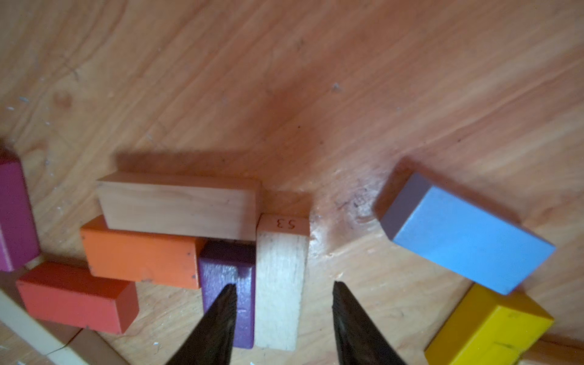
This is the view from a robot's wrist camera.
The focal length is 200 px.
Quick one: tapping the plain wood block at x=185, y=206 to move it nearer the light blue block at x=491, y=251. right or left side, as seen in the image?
left
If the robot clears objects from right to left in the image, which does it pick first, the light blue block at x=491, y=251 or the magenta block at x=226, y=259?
the light blue block
